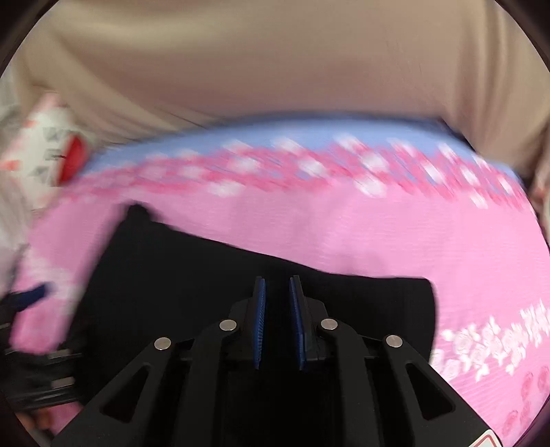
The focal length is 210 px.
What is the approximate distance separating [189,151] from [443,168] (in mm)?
450

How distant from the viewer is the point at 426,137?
0.964 feet

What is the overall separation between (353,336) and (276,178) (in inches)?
9.29

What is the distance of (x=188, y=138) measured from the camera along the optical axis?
0.40 meters

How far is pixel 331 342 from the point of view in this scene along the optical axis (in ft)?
0.22

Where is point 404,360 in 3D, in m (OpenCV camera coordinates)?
(0.042, 0.042, 0.051)

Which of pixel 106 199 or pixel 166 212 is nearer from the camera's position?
pixel 166 212

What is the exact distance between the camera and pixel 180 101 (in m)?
0.31

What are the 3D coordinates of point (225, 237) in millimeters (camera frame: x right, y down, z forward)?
(-54, 6, 223)

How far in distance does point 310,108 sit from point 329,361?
1.188 feet

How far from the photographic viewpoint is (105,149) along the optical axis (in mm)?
495

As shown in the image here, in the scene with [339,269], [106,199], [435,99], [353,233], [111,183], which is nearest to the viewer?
[339,269]

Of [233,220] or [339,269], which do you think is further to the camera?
[233,220]

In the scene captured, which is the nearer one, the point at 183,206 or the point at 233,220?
the point at 233,220

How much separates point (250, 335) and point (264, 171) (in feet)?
0.82

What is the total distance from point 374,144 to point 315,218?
0.607 ft

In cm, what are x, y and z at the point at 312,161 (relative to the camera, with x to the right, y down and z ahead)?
(5.2, -10.0, 29.0)

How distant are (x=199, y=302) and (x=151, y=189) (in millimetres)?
244

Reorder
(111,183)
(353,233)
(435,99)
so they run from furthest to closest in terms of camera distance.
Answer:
1. (111,183)
2. (435,99)
3. (353,233)

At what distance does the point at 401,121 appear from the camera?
318 millimetres

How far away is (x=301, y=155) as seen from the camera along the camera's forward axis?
301 millimetres

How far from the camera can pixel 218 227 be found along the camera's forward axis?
23.3cm

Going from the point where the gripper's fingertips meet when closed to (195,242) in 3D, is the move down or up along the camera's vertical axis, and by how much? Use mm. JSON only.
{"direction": "up", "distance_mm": 26}

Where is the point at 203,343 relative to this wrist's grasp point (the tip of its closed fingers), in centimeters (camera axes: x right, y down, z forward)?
(-2.6, 0.2, -6.6)

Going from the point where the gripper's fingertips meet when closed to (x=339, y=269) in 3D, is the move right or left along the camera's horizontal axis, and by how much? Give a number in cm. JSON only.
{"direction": "right", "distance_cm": 5.6}

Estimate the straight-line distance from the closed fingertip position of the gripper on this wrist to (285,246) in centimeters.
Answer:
8.0

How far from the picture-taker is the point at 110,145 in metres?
0.47
